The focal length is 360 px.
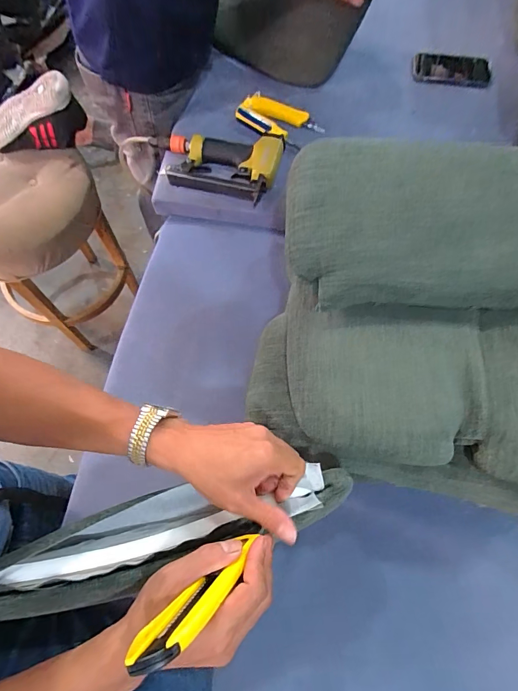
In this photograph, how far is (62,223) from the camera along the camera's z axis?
3.113 feet

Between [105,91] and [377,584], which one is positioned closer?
[377,584]

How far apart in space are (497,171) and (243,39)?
0.622 m

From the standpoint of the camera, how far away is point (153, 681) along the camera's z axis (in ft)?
1.136

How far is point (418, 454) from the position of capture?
390 mm

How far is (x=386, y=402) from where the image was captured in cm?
39.8

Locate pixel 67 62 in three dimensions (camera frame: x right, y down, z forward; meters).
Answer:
(-0.935, -1.340, 1.941)

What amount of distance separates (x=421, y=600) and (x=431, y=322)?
38.5 centimetres

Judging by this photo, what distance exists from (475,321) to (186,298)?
1.525 feet

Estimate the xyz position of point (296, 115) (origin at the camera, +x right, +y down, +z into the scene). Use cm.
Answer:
(7.4, -44.0, 78.1)

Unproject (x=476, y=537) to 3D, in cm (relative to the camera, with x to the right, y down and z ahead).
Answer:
(32.1, 28.7, 49.3)

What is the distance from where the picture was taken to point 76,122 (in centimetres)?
99.1

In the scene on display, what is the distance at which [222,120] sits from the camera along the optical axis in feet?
2.582

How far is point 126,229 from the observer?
1.688 m

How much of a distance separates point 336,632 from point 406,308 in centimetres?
45.3

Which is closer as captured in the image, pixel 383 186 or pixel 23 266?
pixel 383 186

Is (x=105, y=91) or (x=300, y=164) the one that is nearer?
(x=300, y=164)

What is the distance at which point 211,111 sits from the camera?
79.2 cm

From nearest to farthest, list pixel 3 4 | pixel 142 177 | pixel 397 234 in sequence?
1. pixel 397 234
2. pixel 142 177
3. pixel 3 4

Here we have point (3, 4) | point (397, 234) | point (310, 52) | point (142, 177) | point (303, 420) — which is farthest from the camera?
point (3, 4)

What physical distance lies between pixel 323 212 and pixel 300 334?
0.141m

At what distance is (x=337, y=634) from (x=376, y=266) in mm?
493

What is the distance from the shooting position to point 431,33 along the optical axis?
0.962 m
